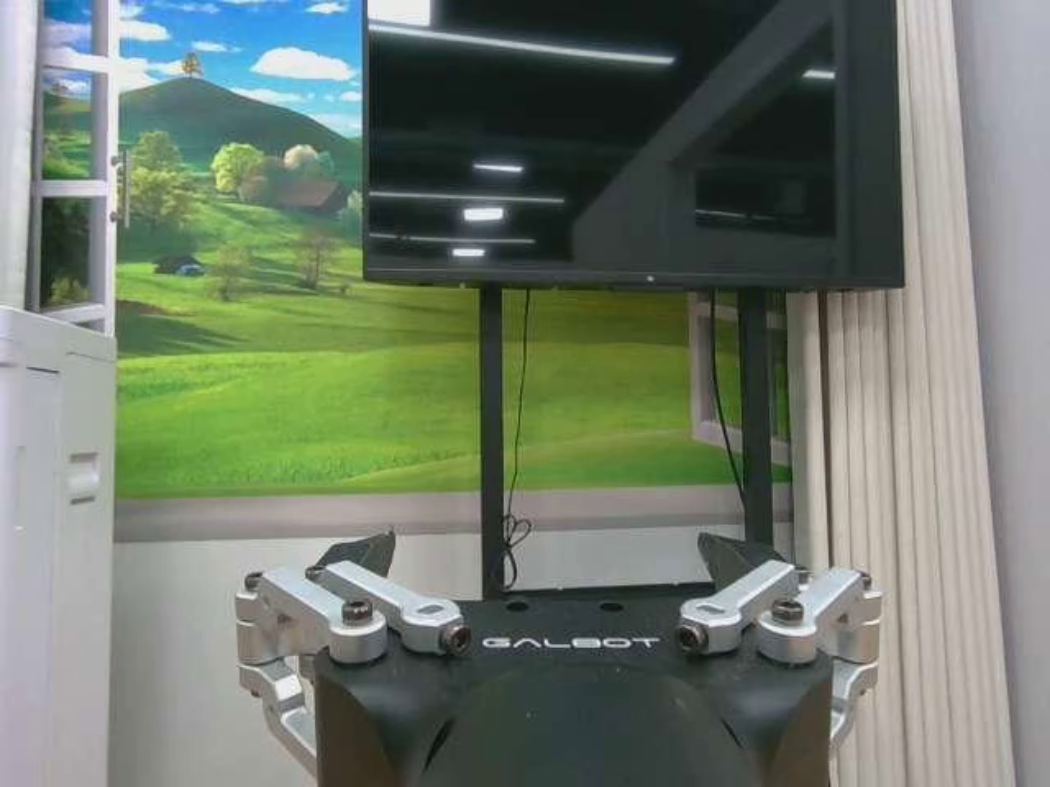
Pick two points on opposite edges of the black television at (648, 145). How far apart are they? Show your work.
True span ≈ 94.3 cm
Opposite edges: (366, 145), (898, 145)
Span in the image = 898 − 366 = 532 px
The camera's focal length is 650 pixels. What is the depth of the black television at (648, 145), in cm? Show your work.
Depth = focal length × true span ÷ span in the image = 650 × 94.3 ÷ 532 = 115.2 cm
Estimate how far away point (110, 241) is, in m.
1.267
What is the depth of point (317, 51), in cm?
131.7
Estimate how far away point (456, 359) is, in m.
1.310
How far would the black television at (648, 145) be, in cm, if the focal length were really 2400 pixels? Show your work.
Depth = focal length × true span ÷ span in the image = 2400 × 94.3 ÷ 532 = 425.4 cm
